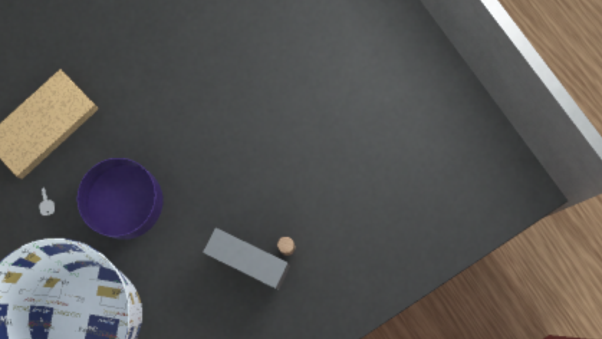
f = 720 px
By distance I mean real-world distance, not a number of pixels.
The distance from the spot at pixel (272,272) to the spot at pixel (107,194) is 13.4 in.
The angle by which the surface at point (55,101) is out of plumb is 90 degrees.
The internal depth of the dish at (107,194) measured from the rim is 2.1 in.
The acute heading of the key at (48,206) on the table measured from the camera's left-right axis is 76 degrees.
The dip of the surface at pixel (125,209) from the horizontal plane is 0 degrees.
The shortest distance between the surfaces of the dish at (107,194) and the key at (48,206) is 2.3 in.
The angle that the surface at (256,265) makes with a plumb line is 90 degrees.
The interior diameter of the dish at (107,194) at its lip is 5.1 in.
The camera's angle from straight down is 11 degrees.
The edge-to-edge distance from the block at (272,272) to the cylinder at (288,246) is 0.5 in.
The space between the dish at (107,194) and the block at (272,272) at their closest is 4.5 in.
